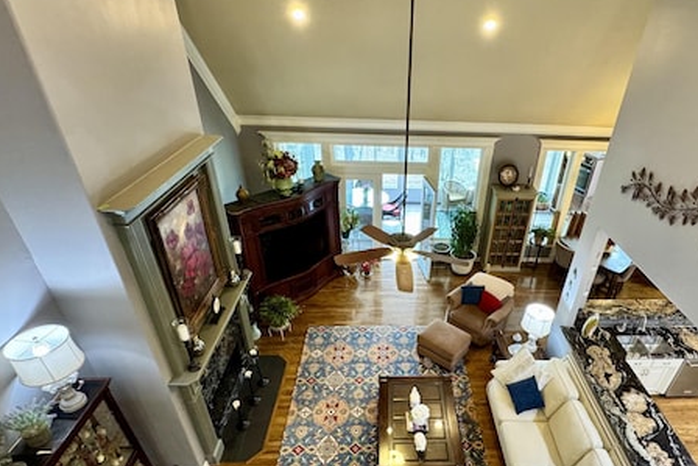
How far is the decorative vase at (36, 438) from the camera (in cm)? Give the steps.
Endpoints: (21, 437), (52, 437)
Real size ≈ 19.0 cm
Apparent size = 52 - 21 = 31 px
Focal length ≈ 400 px
Distance from the camera = focal length × real size / apparent size = 400 × 19.0 / 31 = 245.2 cm
